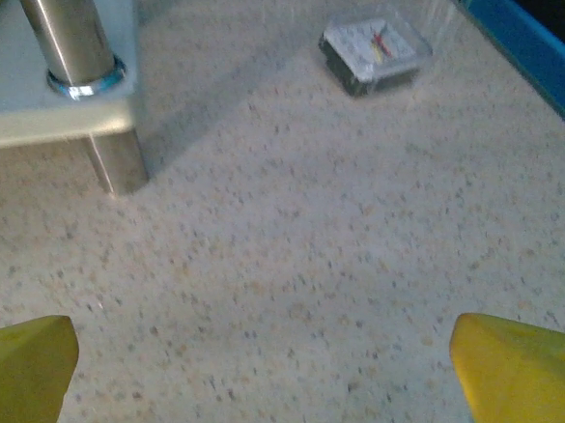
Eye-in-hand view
(1) does the gripper's pointing line pass within 2 inches of the small clock
A: No
B: Yes
Solution: A: No
(2) How far in front of the end effector tip, along its axis, is the small clock?
A: 5.6 inches
B: 3.9 inches
C: 11.6 inches
D: 8.1 inches
Solution: D: 8.1 inches
